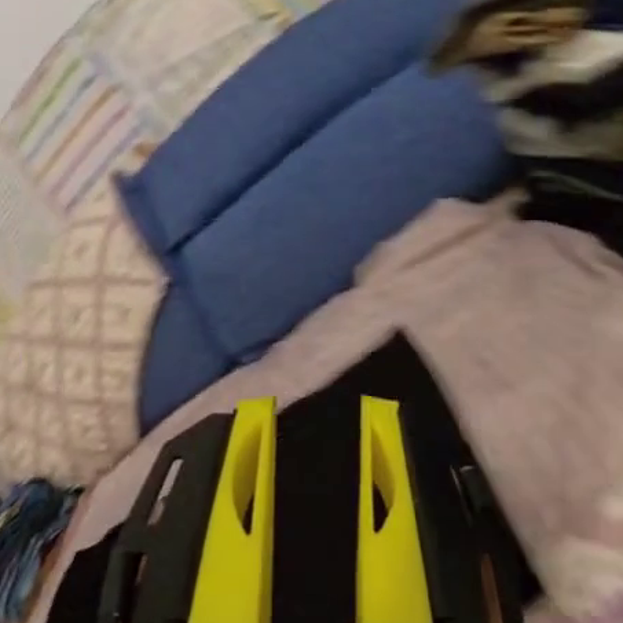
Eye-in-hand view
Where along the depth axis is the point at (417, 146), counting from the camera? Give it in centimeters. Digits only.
74.6
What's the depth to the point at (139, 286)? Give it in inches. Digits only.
37.1
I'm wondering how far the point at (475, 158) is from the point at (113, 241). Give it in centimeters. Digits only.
87.0
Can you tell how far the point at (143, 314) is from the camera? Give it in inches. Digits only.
36.9
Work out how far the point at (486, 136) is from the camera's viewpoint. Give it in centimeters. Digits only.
70.3
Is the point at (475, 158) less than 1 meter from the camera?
yes
